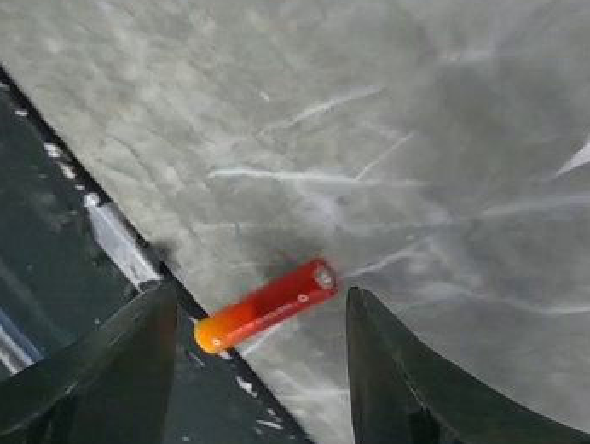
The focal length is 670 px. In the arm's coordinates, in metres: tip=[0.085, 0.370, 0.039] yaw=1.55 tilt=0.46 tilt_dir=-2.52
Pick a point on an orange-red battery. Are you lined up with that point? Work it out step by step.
Orange-red battery: at (309, 286)
Going straight down, the gripper lands at: (292, 241)
Error right in the picture ≈ 0.006 m
Error up in the picture ≈ -0.010 m
Picture right, in the arm's axes = (cos(yaw), sin(yaw)) = (cos(1.55), sin(1.55)) = (0.021, 1.000)
Picture up, in the arm's axes = (-sin(yaw), cos(yaw)) = (-1.000, 0.021)
Move = error right · picture right + error up · picture up = 0.006 · (0.021, 1.000) + (-0.010) · (-1.000, 0.021) = (0.010, 0.006) m
New position = tip + move = (0.085, 0.370) + (0.010, 0.006) = (0.095, 0.376) m
Length of the move = √(0.010² + 0.006²) = 0.012 m
Lined up (within 0.02 m)? 0.012 < 0.02, so yes
